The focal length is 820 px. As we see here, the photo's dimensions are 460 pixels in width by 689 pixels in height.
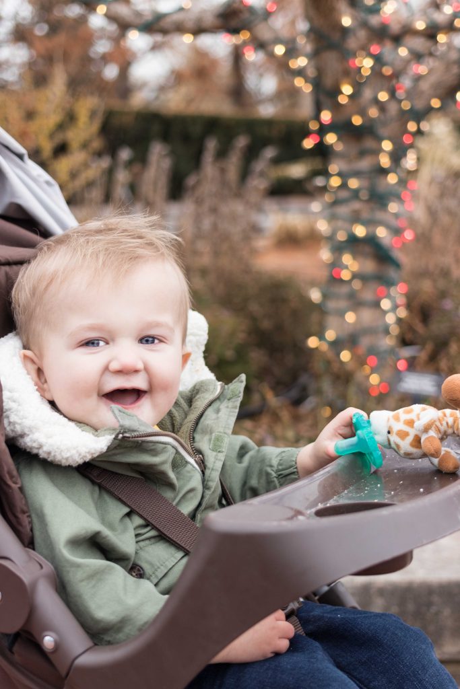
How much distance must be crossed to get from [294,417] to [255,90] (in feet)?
72.1

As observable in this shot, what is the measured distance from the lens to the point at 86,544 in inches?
56.0

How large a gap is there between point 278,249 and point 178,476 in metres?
12.1

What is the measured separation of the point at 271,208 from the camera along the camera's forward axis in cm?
1492

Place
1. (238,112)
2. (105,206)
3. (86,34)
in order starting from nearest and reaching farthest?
(105,206)
(86,34)
(238,112)

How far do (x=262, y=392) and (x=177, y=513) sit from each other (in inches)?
119

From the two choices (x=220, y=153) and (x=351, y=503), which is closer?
(x=351, y=503)

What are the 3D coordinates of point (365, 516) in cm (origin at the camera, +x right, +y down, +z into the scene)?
(19, 24, 113)

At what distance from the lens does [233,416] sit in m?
1.76

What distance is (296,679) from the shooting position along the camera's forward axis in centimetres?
138

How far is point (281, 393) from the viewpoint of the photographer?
4.88 metres

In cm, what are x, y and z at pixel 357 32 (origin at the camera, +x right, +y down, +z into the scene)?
(61, -148, 388)

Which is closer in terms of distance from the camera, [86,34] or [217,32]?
[217,32]

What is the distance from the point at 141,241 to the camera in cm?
168

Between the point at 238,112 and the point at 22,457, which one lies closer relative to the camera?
the point at 22,457

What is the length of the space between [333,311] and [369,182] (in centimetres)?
66

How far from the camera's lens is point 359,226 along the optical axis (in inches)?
157

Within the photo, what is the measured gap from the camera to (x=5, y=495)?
141 cm

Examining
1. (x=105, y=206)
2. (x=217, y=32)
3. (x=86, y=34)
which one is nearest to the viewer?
(x=217, y=32)

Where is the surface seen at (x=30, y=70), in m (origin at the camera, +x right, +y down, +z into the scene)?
(-2.58, -3.55, 10.60)

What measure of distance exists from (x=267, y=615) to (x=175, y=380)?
2.03ft

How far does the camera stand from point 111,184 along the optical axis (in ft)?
42.7

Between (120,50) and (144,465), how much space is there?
13203mm
